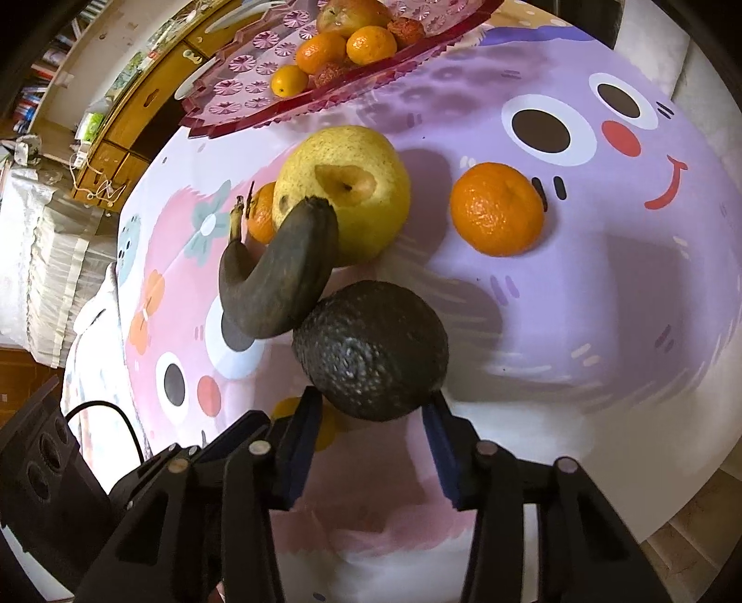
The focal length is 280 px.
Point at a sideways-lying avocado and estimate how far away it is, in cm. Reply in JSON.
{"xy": [371, 348], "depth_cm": 9.3}
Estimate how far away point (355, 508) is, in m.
0.146
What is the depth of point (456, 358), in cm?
13.6
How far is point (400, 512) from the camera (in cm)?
13.7
